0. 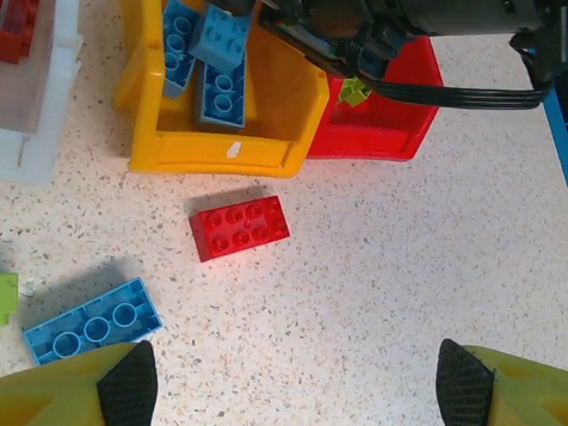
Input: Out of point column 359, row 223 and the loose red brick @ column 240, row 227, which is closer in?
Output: The loose red brick @ column 240, row 227
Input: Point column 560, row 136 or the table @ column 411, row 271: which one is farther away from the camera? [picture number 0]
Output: Point column 560, row 136
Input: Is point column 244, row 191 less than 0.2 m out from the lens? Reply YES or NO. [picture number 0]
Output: NO
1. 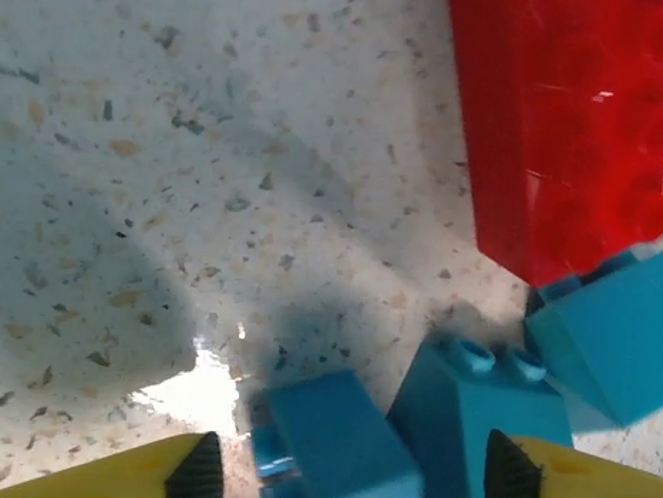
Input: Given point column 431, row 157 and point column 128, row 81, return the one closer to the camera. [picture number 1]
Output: Point column 128, row 81
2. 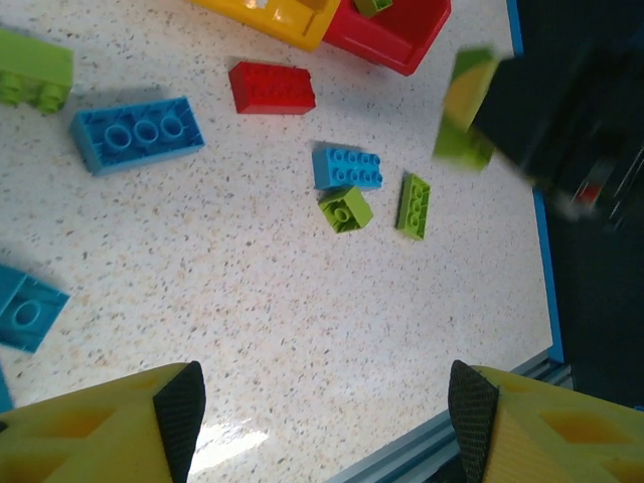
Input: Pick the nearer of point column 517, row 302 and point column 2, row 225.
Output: Point column 2, row 225
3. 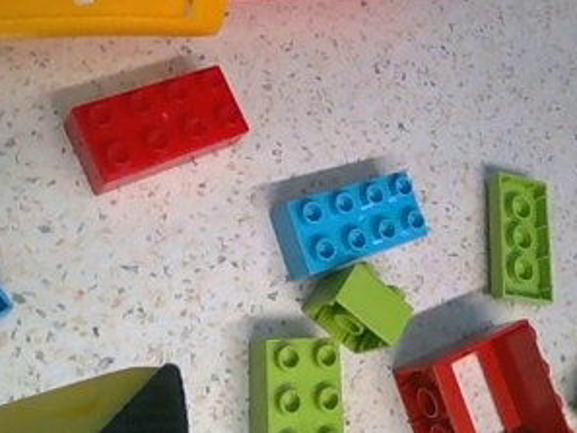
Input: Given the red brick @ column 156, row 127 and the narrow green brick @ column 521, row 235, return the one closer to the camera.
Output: The red brick
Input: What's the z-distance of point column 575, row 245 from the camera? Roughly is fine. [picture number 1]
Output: 0.10 m
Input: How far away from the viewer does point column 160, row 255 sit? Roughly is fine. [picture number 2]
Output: 0.24 m
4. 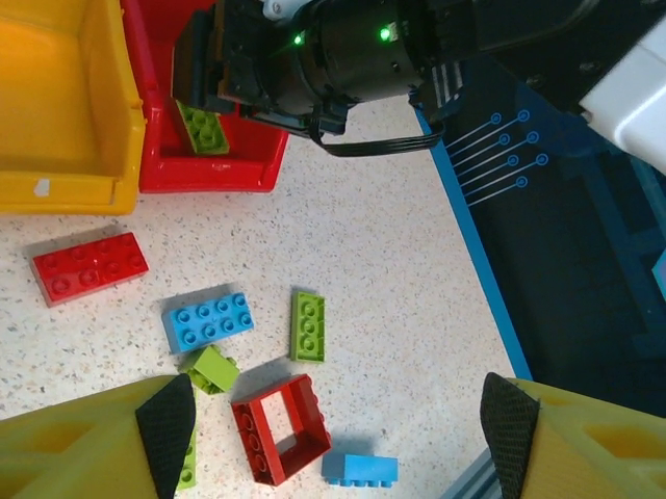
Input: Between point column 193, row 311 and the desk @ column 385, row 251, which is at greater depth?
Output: The desk @ column 385, row 251
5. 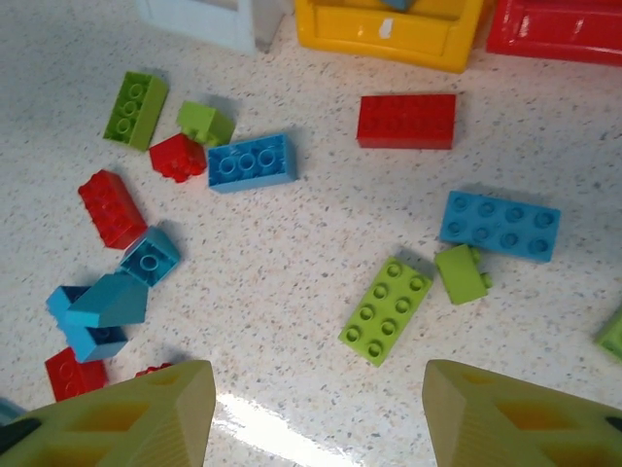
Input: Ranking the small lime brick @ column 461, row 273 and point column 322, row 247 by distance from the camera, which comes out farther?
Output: Point column 322, row 247
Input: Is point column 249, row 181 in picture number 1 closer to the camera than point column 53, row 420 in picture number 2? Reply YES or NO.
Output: NO
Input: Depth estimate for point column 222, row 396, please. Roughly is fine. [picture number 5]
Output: 0.28 m
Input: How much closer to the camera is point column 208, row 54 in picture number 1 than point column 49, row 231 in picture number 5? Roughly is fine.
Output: 0.27 m
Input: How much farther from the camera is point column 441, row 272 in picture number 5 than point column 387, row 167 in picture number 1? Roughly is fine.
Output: 0.12 m
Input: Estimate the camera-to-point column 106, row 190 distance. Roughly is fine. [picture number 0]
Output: 0.29 m
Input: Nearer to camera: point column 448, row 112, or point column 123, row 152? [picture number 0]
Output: Point column 123, row 152
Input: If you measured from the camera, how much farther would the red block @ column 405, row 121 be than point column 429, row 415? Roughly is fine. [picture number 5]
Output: 0.16 m
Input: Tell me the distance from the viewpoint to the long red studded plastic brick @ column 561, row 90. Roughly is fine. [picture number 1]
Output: 0.09 m
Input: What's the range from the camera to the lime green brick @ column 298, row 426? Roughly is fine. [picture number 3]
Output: 0.30 m
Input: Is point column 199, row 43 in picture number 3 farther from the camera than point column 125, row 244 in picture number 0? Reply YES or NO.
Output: YES
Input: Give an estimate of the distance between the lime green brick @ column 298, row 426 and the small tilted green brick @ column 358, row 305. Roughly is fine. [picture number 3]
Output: 0.05 m
